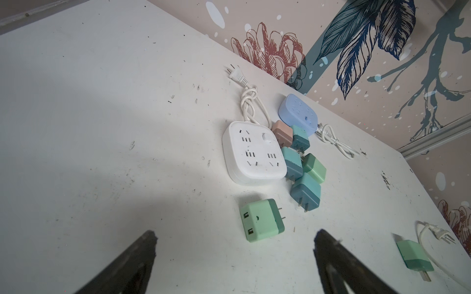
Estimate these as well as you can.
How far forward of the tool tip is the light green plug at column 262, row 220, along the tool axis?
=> 8.0 cm
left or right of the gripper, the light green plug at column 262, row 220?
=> Right
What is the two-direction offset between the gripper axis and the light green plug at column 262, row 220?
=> Right: 3.6 cm and down: 8.2 cm
